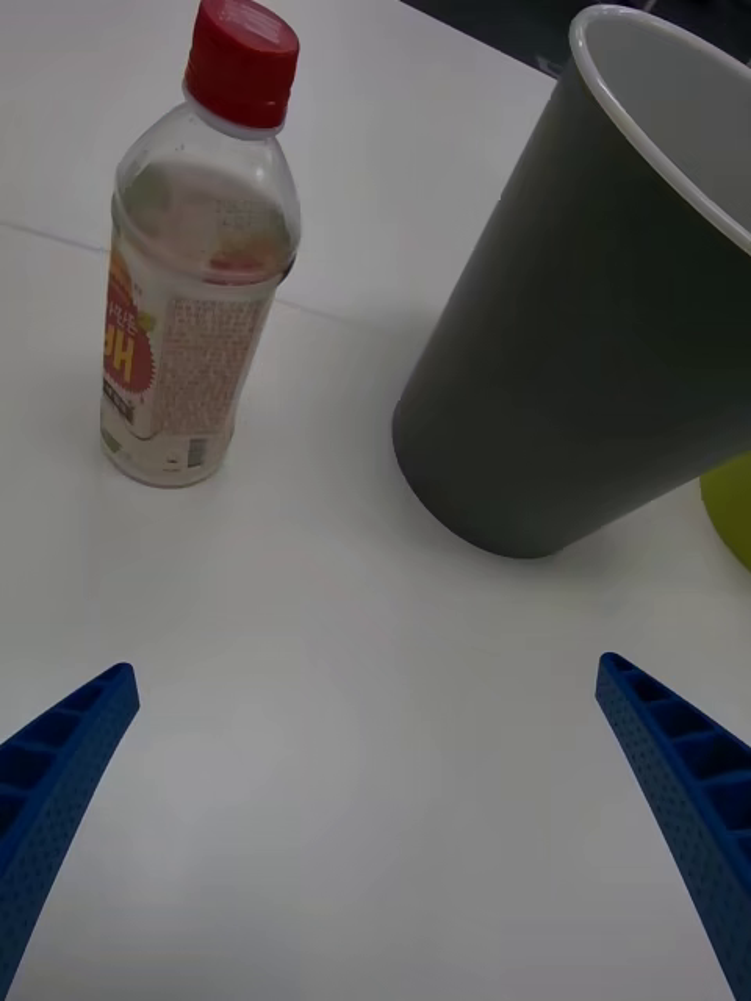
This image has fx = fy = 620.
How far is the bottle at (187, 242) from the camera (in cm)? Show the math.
Physical size ≈ 6.7 cm
Edges: (111, 238), (298, 249)
Size in the image = sqrt((298 - 111)^2 + (249 - 238)^2) = 187 px
Depth = focal length * physical size / size in the image = 620 * 6.7 / 187 = 22.2 cm
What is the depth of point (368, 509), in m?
0.374
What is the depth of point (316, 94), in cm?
59.0
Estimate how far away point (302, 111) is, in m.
0.565
